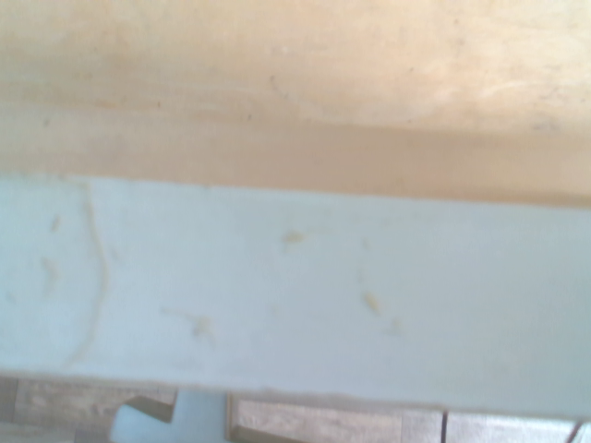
the spot at pixel [15, 425] distance from lens (inches) ... 35
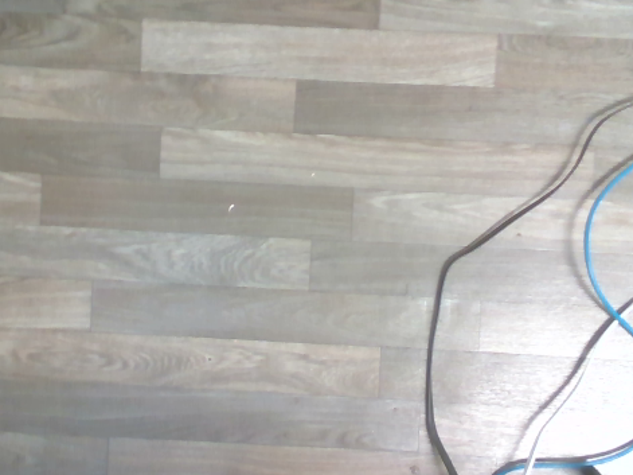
the spot at pixel [101, 102] distance from lens (inches) ... 41
